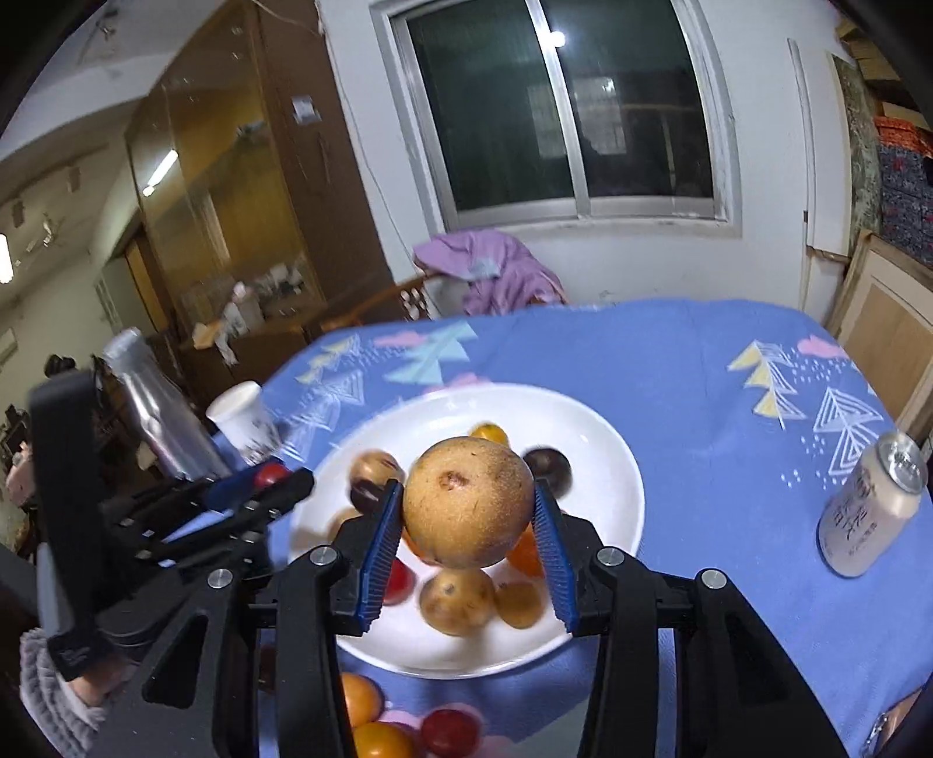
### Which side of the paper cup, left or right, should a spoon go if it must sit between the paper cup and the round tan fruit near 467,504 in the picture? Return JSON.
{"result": "right"}

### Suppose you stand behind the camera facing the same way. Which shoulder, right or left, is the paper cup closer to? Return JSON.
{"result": "left"}

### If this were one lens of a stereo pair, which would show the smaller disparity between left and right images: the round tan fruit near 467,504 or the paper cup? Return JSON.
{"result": "the paper cup"}

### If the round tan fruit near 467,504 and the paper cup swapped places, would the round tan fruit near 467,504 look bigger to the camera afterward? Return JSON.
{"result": "no"}

